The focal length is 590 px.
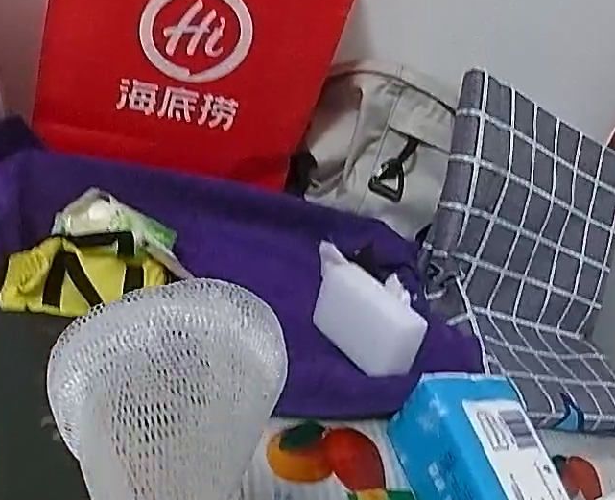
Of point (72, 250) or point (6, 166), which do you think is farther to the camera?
point (6, 166)

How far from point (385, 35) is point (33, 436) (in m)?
0.54

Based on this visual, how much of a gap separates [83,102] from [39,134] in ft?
0.16

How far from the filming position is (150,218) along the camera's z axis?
462 mm

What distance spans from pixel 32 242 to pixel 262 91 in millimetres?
222

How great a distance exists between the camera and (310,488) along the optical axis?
0.33m

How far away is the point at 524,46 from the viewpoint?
65.7 cm

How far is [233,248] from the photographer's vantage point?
0.48 metres

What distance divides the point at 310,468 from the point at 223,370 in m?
0.25

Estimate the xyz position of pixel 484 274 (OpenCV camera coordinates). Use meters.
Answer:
(0.169, 0.016, 0.544)

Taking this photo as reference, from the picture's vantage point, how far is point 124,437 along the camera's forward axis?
0.308 feet

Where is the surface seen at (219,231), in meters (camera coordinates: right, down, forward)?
(-0.073, -0.015, 0.491)

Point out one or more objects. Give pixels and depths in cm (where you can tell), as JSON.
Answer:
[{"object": "purple towel", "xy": [248, 270], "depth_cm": 46.7}, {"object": "green-white packet", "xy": [110, 222]}, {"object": "dark box", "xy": [27, 463], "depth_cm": 19.9}, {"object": "white tissue pack", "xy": [368, 318], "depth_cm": 40.4}, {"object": "white foam mesh sleeve", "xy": [166, 422]}]

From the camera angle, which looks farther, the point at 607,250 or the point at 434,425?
the point at 607,250

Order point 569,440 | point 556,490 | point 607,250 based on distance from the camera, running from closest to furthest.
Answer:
point 556,490 < point 569,440 < point 607,250

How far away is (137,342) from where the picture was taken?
0.343 feet

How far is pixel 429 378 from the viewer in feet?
1.18

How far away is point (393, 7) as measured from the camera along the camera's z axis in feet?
1.94
